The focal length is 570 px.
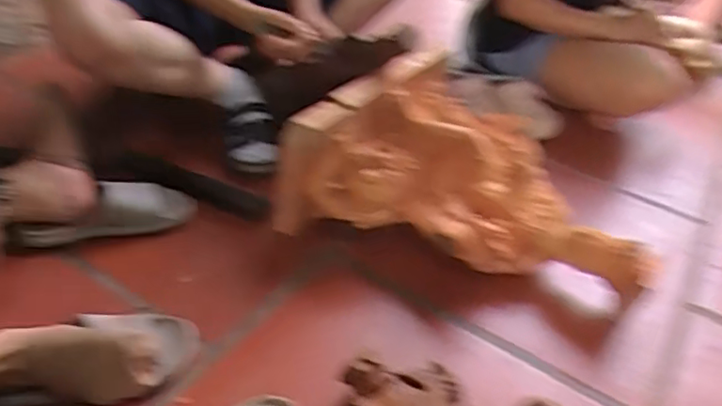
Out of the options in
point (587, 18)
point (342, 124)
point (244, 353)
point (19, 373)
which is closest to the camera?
point (19, 373)

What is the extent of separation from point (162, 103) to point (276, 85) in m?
0.218

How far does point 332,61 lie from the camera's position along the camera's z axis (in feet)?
3.323

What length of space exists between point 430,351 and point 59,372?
0.463 meters

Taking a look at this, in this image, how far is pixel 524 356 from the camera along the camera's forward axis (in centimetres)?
83.1

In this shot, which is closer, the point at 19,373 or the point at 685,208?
the point at 19,373

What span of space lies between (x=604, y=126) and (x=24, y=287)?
115.2cm

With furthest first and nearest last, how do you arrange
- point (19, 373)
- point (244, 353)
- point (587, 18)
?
point (587, 18) → point (244, 353) → point (19, 373)

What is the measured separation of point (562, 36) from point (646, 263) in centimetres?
70.1

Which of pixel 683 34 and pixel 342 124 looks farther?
pixel 683 34

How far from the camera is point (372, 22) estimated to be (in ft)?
4.158

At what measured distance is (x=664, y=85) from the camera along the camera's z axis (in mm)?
1168

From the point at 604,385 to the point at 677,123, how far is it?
79.1 cm

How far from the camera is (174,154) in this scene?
1.124m

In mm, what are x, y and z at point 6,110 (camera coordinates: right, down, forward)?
(-777, -203, 1256)

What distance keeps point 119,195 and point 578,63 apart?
3.001 feet

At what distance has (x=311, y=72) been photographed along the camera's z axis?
41.53 inches

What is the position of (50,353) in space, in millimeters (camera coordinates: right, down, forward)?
(-316, 153, 583)

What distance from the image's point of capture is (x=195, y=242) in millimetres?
896

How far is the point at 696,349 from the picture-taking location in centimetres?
84.0

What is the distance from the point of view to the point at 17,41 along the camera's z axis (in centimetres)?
129.5

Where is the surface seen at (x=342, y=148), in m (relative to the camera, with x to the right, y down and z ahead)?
(-0.027, -0.079, 0.835)
